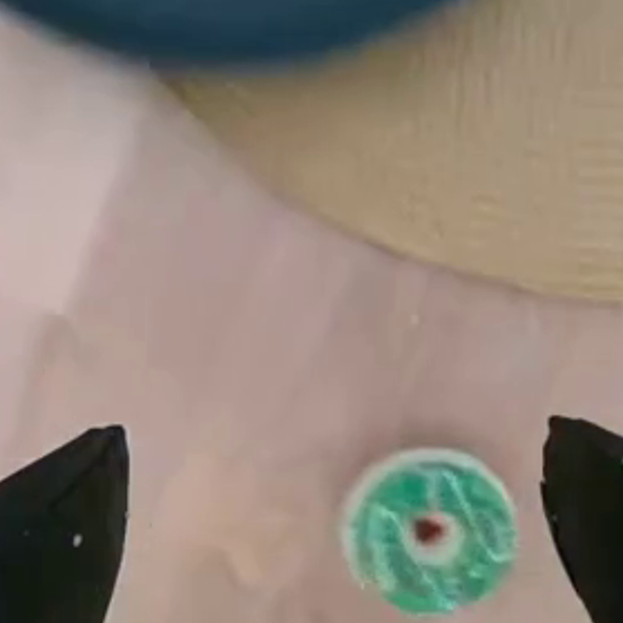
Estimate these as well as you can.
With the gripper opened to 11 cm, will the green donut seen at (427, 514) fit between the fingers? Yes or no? yes
